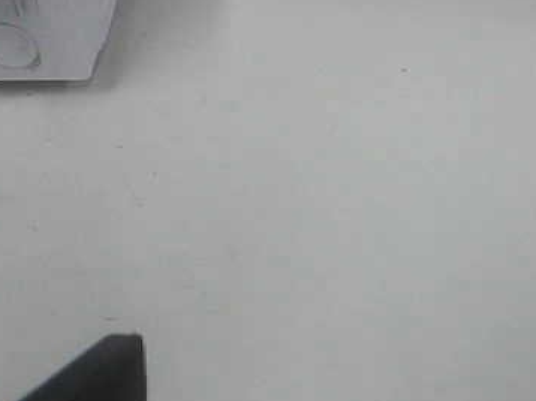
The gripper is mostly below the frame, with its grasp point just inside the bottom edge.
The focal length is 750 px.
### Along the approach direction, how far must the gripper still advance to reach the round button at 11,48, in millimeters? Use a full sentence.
In the pointing direction, the distance still to close between the jaws and the round button at 11,48 is 390 millimetres.

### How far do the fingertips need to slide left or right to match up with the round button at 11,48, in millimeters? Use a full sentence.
The lateral move that lines the hand up with the round button at 11,48 is 218 millimetres left.

